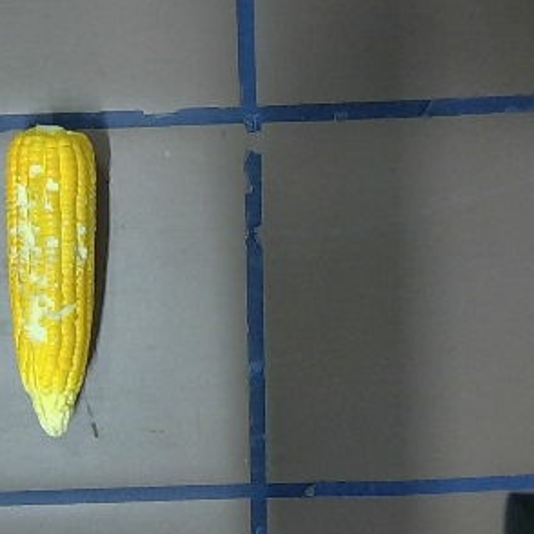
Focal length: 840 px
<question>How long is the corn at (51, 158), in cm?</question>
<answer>I'd guess 18.2 cm.</answer>
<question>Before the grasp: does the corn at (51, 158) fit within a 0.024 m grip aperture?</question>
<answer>no</answer>
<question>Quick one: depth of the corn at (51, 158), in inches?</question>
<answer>Around 17.8 in.</answer>
